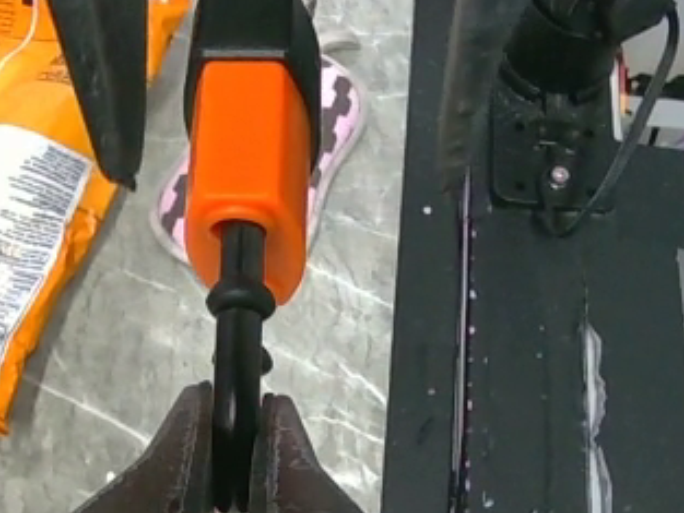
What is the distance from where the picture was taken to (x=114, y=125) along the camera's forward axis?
0.165m

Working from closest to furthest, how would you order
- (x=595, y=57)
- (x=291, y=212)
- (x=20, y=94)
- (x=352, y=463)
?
1. (x=291, y=212)
2. (x=352, y=463)
3. (x=20, y=94)
4. (x=595, y=57)

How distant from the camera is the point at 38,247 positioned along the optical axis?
1.419 feet

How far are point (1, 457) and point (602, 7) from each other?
1.198 feet

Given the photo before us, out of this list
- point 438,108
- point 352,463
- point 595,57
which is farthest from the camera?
point 438,108

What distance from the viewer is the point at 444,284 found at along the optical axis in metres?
0.476

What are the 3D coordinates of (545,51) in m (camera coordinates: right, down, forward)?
(0.111, -0.113, 0.489)

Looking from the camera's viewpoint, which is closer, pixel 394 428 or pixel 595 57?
pixel 394 428

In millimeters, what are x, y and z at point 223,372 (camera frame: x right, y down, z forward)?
(-18, 17, 126)

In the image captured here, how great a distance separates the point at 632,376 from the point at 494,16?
0.345 meters

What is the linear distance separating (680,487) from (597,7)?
23.8 centimetres

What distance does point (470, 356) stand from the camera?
1.492 feet

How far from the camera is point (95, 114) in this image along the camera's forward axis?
0.163 m

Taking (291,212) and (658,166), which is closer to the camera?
(291,212)

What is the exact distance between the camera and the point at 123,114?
168mm

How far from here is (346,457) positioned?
426mm

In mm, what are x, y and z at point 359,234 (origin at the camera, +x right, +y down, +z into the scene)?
(9, -12, 482)

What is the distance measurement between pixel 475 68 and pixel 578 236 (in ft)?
1.155

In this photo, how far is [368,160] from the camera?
0.504m

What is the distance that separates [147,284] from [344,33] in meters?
0.200

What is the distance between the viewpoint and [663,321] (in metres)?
0.467

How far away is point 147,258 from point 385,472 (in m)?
0.172

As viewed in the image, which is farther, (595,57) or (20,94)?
(595,57)
